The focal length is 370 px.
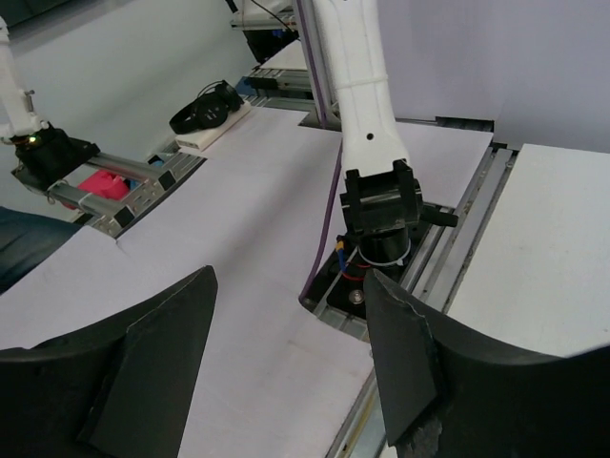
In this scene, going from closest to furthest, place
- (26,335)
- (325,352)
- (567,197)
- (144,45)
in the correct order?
1. (325,352)
2. (567,197)
3. (26,335)
4. (144,45)

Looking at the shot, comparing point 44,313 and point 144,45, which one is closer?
point 44,313

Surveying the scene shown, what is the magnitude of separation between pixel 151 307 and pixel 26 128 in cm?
90.1

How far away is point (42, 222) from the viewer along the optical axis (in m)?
0.782

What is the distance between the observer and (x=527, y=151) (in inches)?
21.95

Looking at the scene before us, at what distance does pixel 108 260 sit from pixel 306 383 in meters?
0.418

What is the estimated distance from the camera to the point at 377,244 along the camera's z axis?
0.432 m

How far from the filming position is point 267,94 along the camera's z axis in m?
0.933

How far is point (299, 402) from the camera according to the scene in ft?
1.248

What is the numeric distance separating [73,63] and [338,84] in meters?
1.976

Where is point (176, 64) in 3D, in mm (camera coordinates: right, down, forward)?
(-766, -1013, 2206)

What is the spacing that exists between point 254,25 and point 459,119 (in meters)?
0.872

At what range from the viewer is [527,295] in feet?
1.314

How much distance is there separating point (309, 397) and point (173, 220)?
40.9 cm

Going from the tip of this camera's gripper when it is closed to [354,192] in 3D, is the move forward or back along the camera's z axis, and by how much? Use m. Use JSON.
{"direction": "forward", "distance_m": 0.226}

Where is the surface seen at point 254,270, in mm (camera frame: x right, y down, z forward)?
(-71, 50, 526)

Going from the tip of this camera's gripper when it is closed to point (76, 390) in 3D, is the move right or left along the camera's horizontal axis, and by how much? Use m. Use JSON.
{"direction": "left", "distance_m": 0.031}

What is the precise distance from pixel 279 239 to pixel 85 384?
497 millimetres

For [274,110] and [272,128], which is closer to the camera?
[272,128]

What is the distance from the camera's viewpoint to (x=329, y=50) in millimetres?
338

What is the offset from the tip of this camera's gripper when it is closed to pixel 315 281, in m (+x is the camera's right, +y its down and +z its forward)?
(0.019, 0.044, 0.337)

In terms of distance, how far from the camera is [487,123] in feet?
2.040

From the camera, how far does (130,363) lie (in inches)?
3.04

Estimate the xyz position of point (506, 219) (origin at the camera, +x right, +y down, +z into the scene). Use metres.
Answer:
(0.260, -0.019, 0.478)

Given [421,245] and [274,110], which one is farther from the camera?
[274,110]

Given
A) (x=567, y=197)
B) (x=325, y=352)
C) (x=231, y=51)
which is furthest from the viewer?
(x=231, y=51)

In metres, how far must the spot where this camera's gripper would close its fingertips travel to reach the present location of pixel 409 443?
0.077
